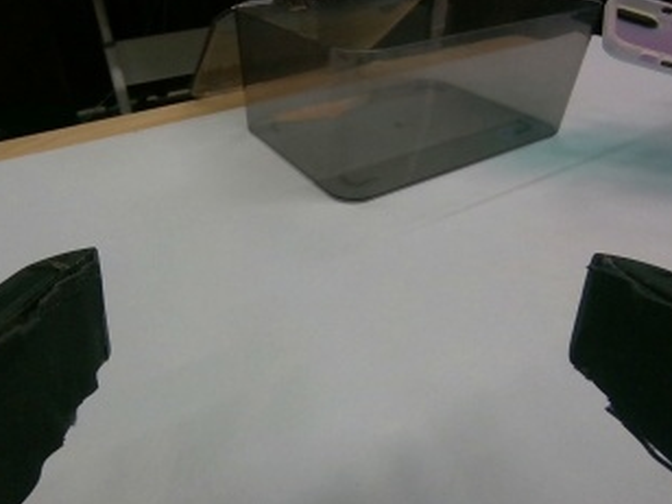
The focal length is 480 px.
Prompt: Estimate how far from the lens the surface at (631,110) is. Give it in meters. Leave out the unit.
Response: 0.456

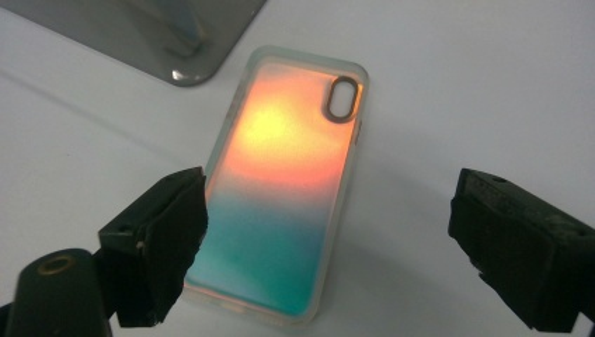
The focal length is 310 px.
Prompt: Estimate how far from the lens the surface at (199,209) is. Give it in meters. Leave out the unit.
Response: 0.086

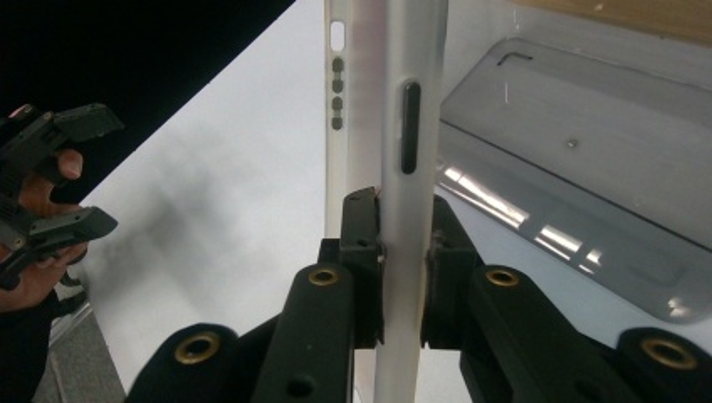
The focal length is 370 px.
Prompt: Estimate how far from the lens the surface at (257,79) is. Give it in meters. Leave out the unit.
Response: 0.443

